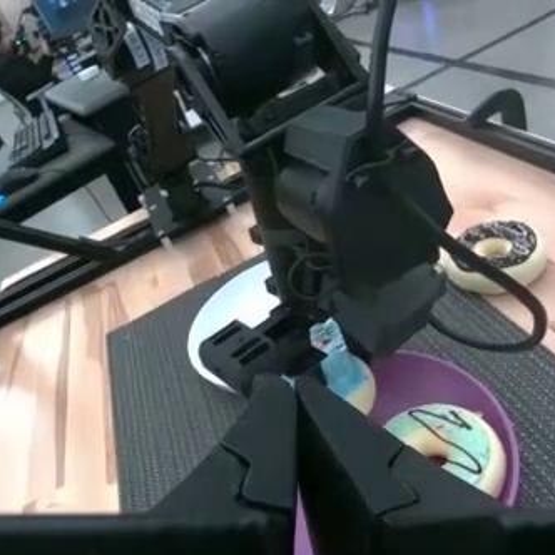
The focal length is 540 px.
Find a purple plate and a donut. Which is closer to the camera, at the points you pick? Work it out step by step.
Purple plate: at (418, 381), depth ≈ 41.4 cm
Donut: at (442, 428), depth ≈ 35.1 cm
Depths: 35.1 < 41.4
Closer: donut
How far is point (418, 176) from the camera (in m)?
0.24
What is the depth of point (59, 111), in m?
1.37
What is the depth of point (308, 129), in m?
0.25
